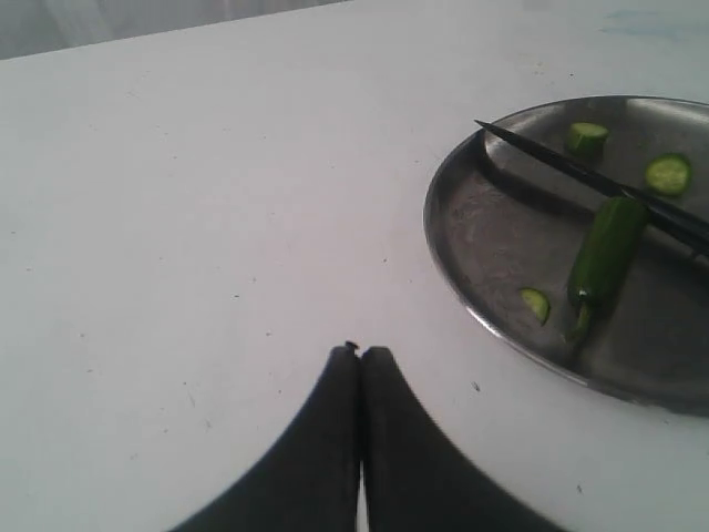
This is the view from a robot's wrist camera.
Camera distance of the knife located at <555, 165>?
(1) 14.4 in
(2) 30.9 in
(1) 14.4 in
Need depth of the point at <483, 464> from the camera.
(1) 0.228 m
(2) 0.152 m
(1) 0.228 m
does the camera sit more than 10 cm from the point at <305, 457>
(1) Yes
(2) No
(2) No
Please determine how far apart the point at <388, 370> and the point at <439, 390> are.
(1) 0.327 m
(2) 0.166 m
(2) 0.166 m
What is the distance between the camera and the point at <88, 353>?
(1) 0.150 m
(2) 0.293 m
(2) 0.293 m
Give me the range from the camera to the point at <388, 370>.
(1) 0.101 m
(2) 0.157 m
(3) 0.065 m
(1) 0.101 m
